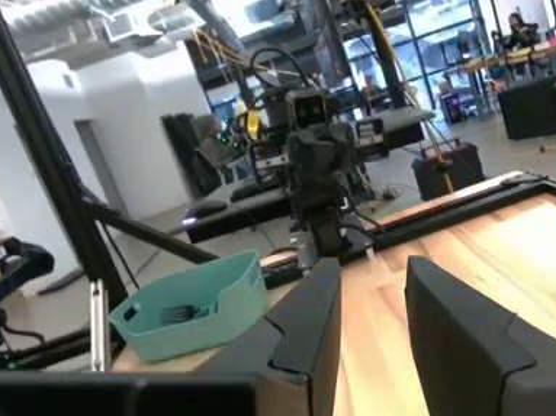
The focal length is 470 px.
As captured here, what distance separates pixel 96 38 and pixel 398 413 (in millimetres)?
5342

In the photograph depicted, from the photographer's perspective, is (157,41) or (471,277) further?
(157,41)

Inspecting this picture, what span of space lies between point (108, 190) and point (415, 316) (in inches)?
240.93

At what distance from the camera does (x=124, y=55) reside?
5.751m

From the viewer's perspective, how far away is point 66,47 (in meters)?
4.963

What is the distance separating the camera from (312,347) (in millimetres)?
67

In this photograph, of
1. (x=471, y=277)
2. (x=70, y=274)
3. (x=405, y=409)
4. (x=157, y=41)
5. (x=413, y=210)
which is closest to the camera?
(x=405, y=409)

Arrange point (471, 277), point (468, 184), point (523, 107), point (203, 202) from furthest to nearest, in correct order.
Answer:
point (523, 107), point (468, 184), point (203, 202), point (471, 277)

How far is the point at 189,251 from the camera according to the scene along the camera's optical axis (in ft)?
2.523

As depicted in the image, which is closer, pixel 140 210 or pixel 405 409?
pixel 405 409

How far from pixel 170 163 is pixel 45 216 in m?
1.444

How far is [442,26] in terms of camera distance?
16.517 ft

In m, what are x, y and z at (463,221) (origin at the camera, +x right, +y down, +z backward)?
(0.306, 0.022, -0.744)

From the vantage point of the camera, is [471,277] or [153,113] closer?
[471,277]

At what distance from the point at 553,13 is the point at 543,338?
565.2cm

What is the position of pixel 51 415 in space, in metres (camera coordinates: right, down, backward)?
(-0.017, 0.016, -0.038)

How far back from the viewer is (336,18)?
3.788ft

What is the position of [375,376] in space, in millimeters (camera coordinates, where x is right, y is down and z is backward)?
(94, 162, -449)

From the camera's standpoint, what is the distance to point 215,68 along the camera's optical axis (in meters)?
5.599

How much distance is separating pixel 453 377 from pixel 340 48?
1122 millimetres

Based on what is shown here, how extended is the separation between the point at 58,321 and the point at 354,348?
12.529 ft

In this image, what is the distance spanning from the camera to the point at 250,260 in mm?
725

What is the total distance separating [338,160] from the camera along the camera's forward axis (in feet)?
1.863
